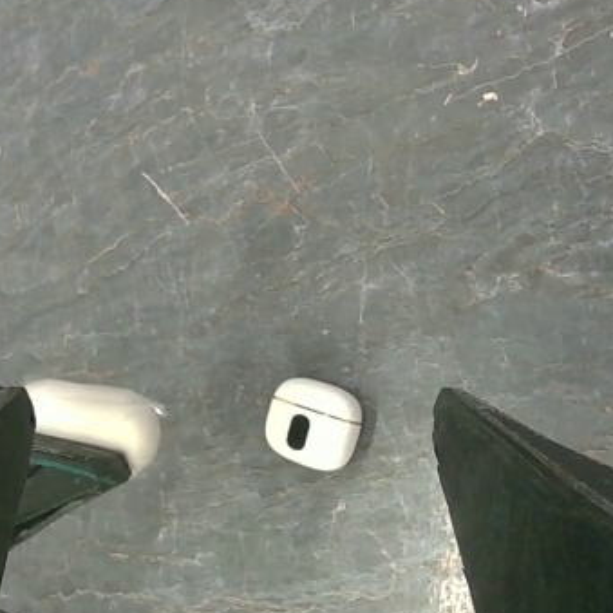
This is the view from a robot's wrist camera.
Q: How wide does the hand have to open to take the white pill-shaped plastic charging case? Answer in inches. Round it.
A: Close to 2 inches.
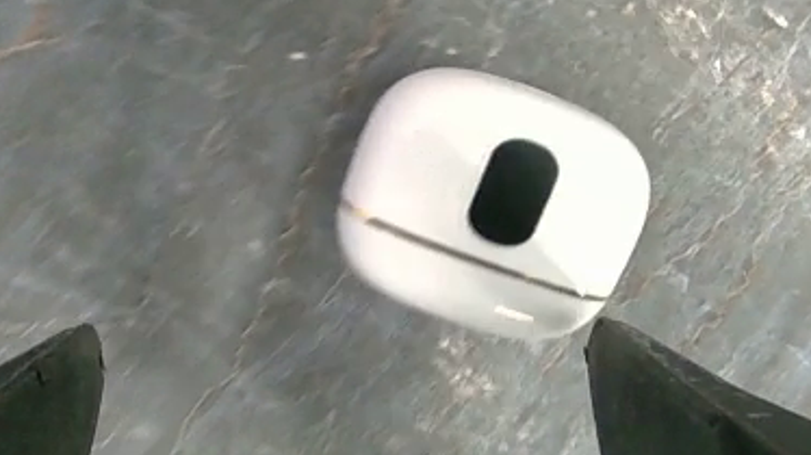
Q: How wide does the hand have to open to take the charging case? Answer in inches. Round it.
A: Close to 2 inches.
